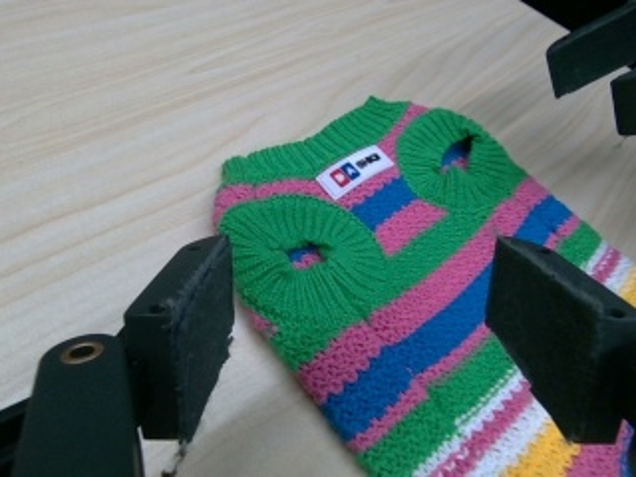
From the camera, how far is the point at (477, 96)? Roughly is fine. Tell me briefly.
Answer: The estimated depth of the point at (477, 96) from the camera is 27 centimeters.
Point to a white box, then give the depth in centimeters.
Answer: I'd need a view that shows the white box, and this one doesn't.
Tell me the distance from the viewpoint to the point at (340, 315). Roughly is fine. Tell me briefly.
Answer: The distance between the lens and the point at (340, 315) is 15 centimeters.
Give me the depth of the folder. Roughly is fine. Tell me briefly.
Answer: The camera can't see the folder from here.
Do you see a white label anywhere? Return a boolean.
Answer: true
